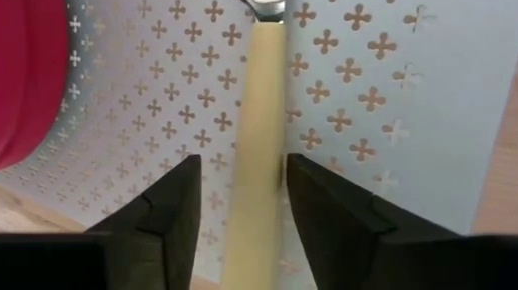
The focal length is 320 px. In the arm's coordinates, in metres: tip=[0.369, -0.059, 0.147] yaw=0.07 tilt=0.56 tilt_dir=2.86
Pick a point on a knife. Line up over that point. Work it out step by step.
Knife: at (255, 80)
Spot straight below the gripper: (243, 167)
Error right in the picture ≈ 0.004 m
Error up in the picture ≈ 0.029 m
Picture right, in the arm's axes = (cos(yaw), sin(yaw)) = (cos(0.07), sin(0.07)) = (0.998, 0.070)
Picture up, in the arm's axes = (-sin(yaw), cos(yaw)) = (-0.070, 0.998)
Move = error right × picture right + error up × picture up = 0.004 × (0.998, 0.070) + 0.029 × (-0.070, 0.998) = (0.002, 0.029) m
Target = tip + move = (0.369, -0.059) + (0.002, 0.029) = (0.371, -0.030) m
Distance to move = √(0.002² + 0.029²) = 0.029 m
Lined up before the move (within 0.02 m)? 0.029 ≥ 0.02, so no
